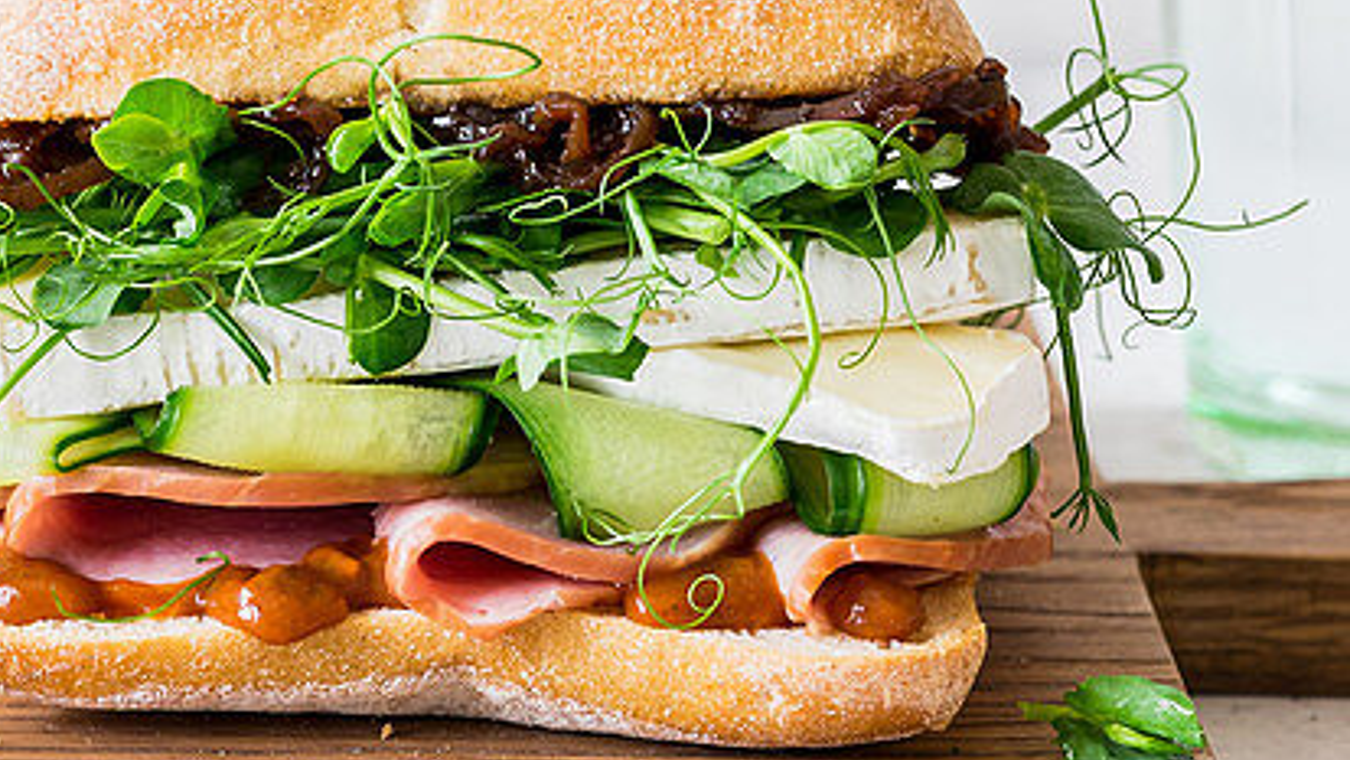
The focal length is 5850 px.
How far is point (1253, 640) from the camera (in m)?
0.793
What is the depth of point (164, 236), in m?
0.732
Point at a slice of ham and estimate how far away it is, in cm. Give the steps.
Pixel: (565, 575)
Edge pixels: (386, 559), (1045, 552)
Span in the image = sqrt((1045 - 386)^2 + (559 - 552)^2) = 659 px
Real span: about 8.2 cm
Distance = focal length * real span / span in the image = 5850 * 8.2 / 659 = 72.8 cm
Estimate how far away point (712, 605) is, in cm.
72.4
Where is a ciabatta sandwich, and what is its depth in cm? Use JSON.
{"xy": [445, 288], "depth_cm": 72.3}
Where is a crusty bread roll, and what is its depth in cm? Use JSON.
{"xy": [507, 667], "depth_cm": 72.8}
